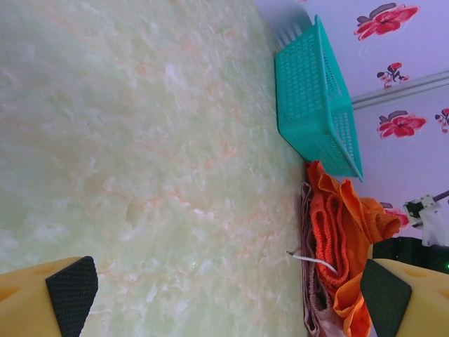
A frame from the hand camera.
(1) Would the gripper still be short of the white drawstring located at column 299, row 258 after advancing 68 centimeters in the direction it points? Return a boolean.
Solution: False
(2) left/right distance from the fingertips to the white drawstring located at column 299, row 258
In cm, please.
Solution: The side-to-side move that centers the gripper on the white drawstring located at column 299, row 258 is 12.9 centimeters to the right.
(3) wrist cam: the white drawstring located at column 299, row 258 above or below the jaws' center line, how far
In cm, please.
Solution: The up/down offset of the white drawstring located at column 299, row 258 from the tool axis, in the gripper frame, is 31.0 centimeters down.
